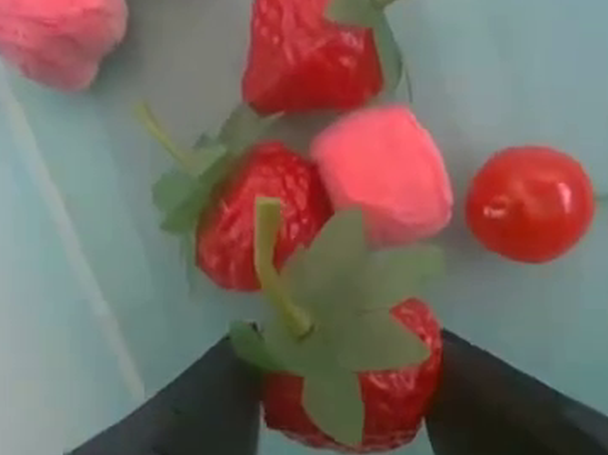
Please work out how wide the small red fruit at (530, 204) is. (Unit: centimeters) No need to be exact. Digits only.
3
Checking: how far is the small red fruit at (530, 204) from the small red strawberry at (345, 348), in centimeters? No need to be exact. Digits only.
6
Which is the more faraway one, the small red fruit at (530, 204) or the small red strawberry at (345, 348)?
small red fruit
